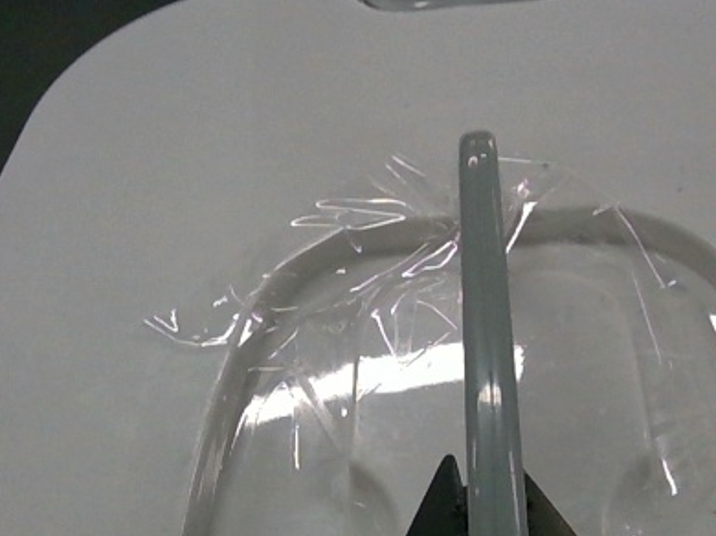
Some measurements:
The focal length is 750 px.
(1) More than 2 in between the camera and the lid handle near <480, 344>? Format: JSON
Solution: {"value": true}
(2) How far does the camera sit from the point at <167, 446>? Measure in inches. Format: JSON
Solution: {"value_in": 5.1}
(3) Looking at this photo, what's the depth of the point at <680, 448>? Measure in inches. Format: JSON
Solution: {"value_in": 4.4}
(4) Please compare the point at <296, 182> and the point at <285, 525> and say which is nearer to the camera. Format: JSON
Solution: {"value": "point at <285, 525>"}
